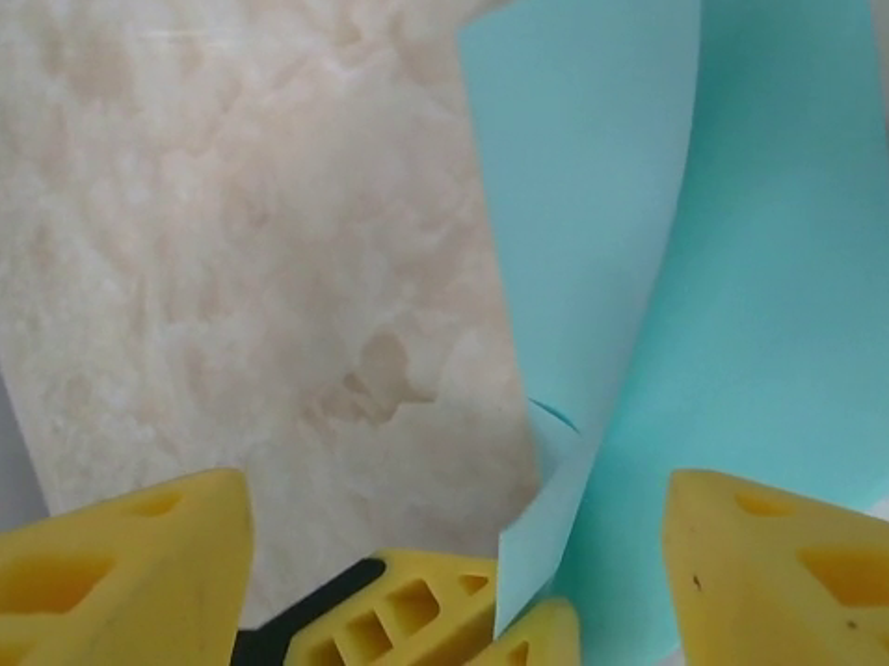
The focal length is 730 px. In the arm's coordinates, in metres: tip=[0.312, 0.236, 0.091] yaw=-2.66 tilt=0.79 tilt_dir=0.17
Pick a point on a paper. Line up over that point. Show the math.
Paper: pixel (770, 367)
Going straight down, the gripper lands at: (733, 329)
Gap right in the image ≈ 0.008 m
Gap up in the image ≈ -0.006 m
Image right, in the arm's axes = (cos(yaw), sin(yaw)) = (cos(-2.66), sin(-2.66)) = (-0.886, -0.463)
Image up, in the arm's axes = (-sin(yaw), cos(yaw)) = (0.463, -0.886)
Move = gap right × image right + gap up × image up = 0.008 × (-0.886, -0.463) + (-0.006) × (0.463, -0.886) = (-0.010, 0.002) m
New position = tip + move = (0.312, 0.236) + (-0.010, 0.002) = (0.302, 0.238) m
Length of the move = √((-0.010)² + 0.002²) = 0.010 m
Lined up already (within 0.02 m)? 0.010 < 0.02, so yes
